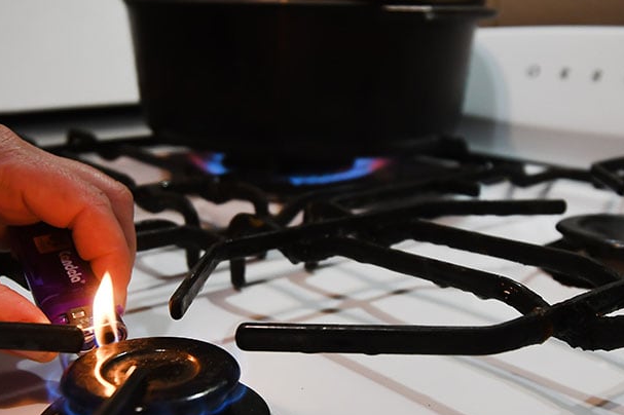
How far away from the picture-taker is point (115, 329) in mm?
342

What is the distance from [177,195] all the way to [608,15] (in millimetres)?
542

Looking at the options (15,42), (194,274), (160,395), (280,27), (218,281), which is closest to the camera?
(160,395)

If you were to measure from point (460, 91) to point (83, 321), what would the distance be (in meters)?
0.46

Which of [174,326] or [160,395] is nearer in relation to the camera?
[160,395]

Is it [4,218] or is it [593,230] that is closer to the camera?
[4,218]

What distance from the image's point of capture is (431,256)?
552 mm

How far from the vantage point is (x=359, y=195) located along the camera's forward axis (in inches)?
23.9

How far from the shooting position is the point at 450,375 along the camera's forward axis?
1.21 ft

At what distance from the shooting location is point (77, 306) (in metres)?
0.36

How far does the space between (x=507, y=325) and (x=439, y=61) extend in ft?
1.31

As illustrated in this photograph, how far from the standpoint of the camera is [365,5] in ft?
1.96

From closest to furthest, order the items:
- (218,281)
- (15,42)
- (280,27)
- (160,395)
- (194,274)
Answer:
(160,395) < (194,274) < (218,281) < (280,27) < (15,42)

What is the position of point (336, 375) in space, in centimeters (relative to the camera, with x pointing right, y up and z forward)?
(1, -8, 37)

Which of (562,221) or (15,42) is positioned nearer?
(562,221)

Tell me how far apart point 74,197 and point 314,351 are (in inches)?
6.0

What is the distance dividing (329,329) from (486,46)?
62cm

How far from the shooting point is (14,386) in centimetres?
35

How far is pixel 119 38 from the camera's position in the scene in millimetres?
999

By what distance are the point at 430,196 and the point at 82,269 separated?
38 centimetres

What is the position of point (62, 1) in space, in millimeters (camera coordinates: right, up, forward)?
(-297, 244, 942)

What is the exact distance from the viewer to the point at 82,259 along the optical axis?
390 millimetres

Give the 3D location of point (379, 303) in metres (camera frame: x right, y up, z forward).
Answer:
(0.04, -0.06, 0.46)
